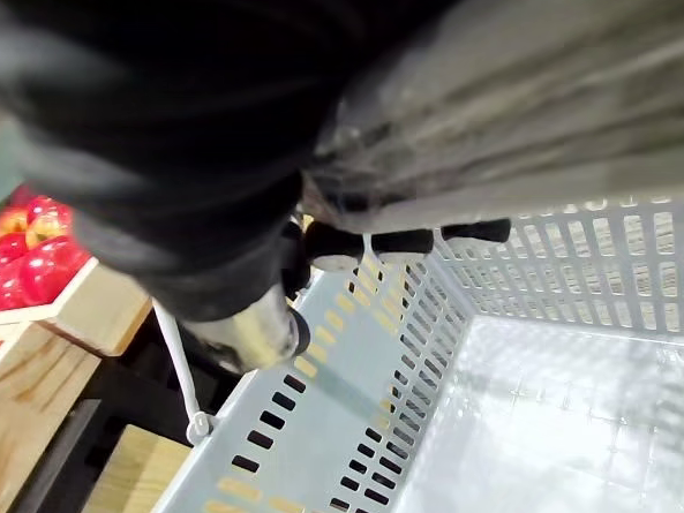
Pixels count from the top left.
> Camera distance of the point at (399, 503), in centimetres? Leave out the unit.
29.0
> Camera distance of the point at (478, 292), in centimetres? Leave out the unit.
33.7
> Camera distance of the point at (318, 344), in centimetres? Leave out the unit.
24.2
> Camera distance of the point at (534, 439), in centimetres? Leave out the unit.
27.4
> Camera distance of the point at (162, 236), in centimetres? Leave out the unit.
6.0
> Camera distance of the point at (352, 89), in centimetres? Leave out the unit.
6.2
